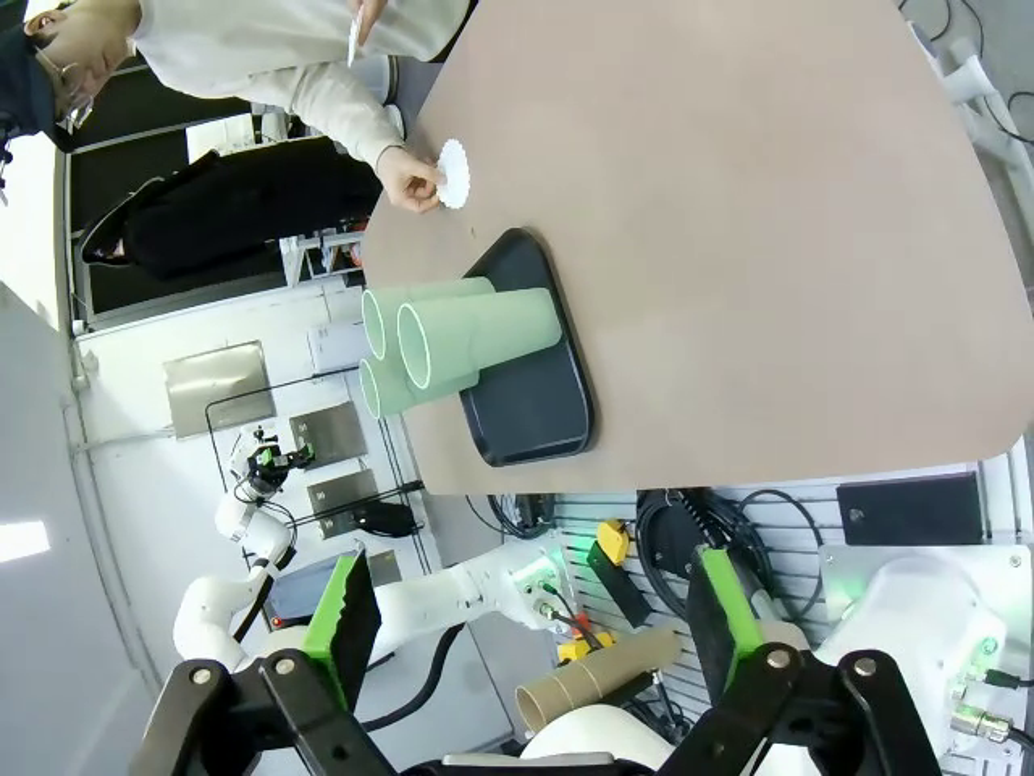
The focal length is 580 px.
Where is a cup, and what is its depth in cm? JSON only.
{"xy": [449, 338], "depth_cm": 54.6}
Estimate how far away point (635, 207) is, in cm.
47.3
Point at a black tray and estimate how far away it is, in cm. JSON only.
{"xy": [529, 411], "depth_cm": 73.9}
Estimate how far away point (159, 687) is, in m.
3.347
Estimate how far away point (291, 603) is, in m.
3.893
